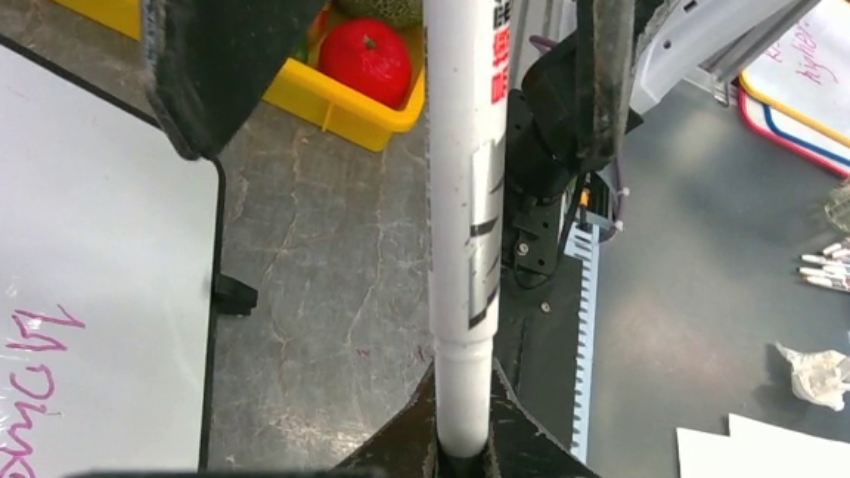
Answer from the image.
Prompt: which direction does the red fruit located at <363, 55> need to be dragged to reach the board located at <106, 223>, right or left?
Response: left

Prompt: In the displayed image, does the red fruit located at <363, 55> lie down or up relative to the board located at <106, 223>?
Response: up

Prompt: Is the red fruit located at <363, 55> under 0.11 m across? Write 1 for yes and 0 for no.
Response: 1

